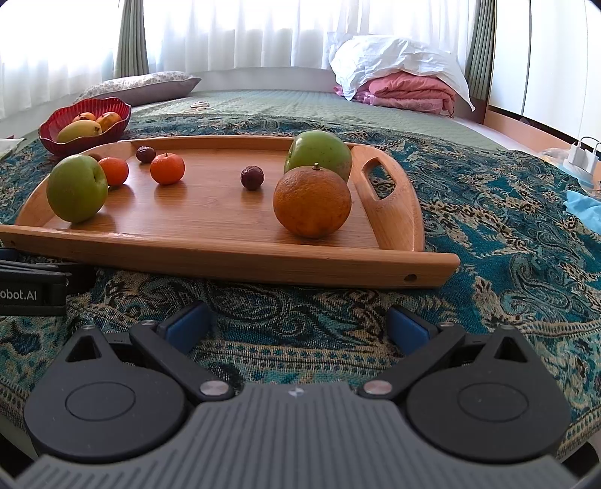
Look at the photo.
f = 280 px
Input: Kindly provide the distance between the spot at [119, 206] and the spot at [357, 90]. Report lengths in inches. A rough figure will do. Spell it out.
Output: Fifty-one inches
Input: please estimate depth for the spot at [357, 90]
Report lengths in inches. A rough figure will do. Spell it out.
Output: Forty-seven inches
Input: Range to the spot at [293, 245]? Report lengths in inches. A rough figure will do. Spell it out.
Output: Six inches
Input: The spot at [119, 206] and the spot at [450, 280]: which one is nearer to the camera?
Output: The spot at [450, 280]
